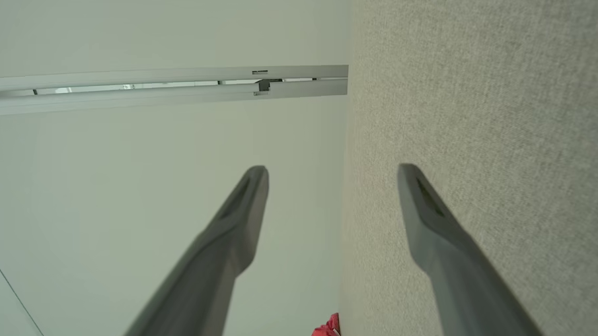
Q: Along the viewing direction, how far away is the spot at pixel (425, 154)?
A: 210 mm.
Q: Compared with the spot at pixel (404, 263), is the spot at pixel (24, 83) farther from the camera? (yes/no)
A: Yes.
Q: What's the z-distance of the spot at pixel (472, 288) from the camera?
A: 66 mm.
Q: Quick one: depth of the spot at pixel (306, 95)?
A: 783 mm.
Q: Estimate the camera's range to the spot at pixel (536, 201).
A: 128 mm.
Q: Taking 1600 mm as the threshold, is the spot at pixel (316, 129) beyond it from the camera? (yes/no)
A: No.
